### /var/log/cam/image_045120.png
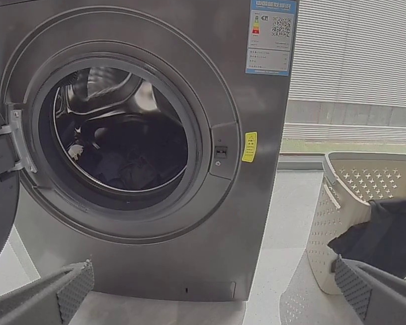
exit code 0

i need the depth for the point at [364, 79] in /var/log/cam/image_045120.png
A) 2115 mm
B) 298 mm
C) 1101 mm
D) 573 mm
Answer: C
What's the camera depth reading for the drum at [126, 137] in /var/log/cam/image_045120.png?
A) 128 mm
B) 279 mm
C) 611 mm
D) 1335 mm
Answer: C
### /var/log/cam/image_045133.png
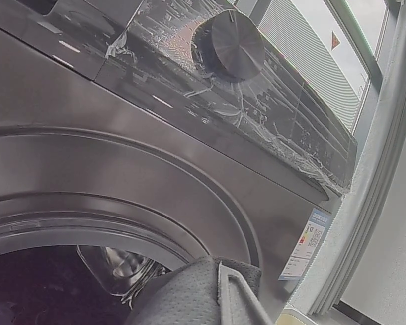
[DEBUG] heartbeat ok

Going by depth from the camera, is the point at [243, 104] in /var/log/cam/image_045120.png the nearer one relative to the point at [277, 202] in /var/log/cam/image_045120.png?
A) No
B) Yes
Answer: B
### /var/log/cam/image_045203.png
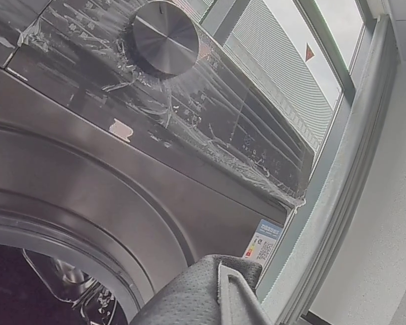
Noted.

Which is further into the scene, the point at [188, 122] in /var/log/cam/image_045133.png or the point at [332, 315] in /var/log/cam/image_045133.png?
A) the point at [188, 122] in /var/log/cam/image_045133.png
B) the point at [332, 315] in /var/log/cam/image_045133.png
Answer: B
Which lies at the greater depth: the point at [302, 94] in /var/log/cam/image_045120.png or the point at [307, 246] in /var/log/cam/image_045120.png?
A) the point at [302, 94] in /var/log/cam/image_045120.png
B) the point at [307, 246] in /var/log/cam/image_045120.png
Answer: A
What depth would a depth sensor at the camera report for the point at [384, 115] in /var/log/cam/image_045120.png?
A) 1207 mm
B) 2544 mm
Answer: A
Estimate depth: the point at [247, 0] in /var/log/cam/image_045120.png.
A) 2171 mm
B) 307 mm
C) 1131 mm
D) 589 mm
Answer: B
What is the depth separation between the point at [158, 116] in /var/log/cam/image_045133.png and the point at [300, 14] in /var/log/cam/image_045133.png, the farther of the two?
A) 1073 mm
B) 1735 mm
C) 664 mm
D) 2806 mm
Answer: A
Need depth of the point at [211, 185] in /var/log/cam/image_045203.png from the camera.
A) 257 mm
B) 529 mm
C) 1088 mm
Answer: A
